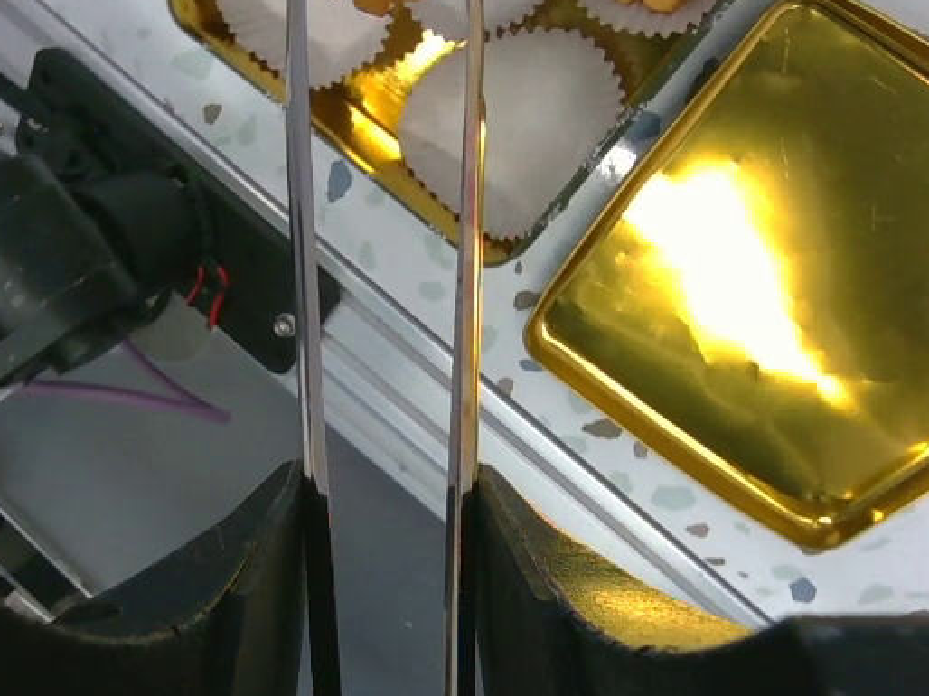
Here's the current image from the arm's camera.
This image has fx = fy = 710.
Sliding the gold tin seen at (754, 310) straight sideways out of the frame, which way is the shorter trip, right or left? Right.
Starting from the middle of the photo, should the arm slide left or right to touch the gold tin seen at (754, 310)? Right.
